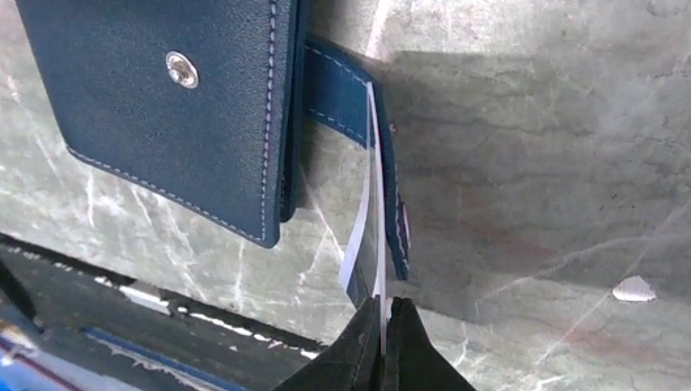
am i right that the spot at (689,236) is further from camera than the spot at (381,199)
Return a boolean.
False
am i right that the spot at (454,102) is further from camera than the spot at (92,349)
Return a boolean.
False
am i right that the spot at (535,279) is further from camera than the spot at (668,143)
Return a boolean.
True
Camera distance of the spot at (467,188)? In centimeters, please. A rough figure will do. Tell me briefly.
The spot at (467,188) sits about 13 cm away.
how far is it the spot at (92,349) to the spot at (535,279)
In centimeters, please. A rough figure will do. Tell me briefly.
~31 cm
